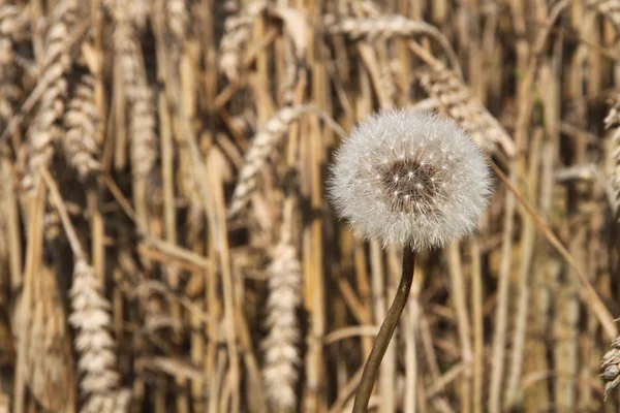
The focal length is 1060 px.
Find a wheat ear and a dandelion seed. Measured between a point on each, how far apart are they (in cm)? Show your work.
Wheat ear: at (464, 106), depth: about 43.7 cm
Dandelion seed: at (424, 185), depth: about 33.5 cm
Offset across the image: about 4.4 cm
Depth offset = 43.7 - 33.5 = 10.2 cm
Distance = sqrt(offset across the image^2 + depth offset^2) = sqrt(4.4^2 + 10.2^2) = 11.1 cm
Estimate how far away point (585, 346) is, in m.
0.562
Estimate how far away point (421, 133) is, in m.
0.337
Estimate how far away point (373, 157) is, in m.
0.340
